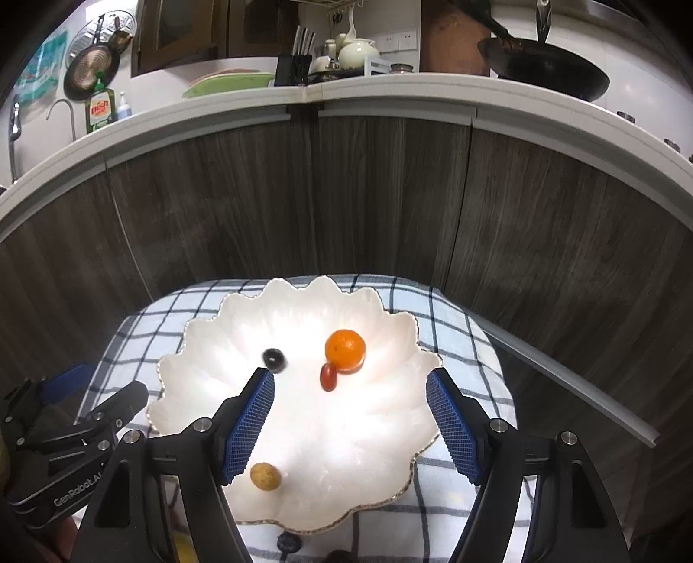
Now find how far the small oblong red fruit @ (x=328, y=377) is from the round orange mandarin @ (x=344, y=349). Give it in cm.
3.5

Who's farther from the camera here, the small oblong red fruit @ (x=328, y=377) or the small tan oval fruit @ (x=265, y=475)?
small oblong red fruit

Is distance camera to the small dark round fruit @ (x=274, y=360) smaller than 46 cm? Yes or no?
Yes.

